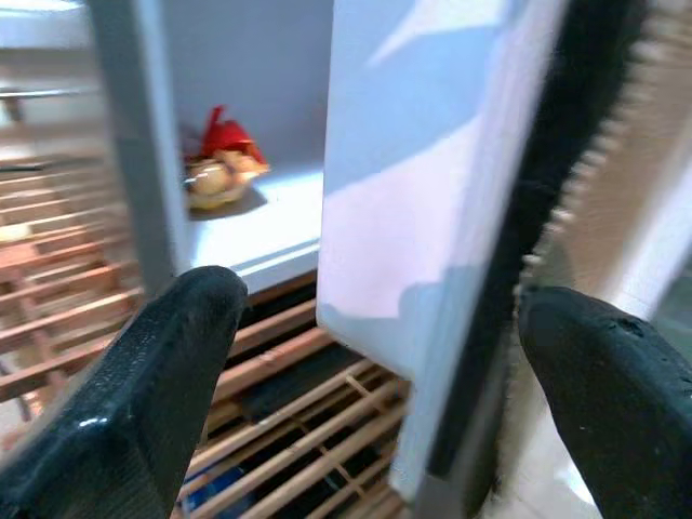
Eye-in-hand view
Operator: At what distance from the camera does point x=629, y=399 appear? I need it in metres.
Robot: 0.065 metres.
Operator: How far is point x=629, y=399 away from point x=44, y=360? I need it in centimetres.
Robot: 34.7 centimetres.
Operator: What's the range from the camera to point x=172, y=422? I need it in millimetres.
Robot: 68 millimetres.
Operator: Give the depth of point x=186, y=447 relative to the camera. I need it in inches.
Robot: 2.9 inches.
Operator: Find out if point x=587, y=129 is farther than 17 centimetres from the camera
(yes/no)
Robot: No.
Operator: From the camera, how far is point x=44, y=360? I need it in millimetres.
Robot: 300 millimetres.
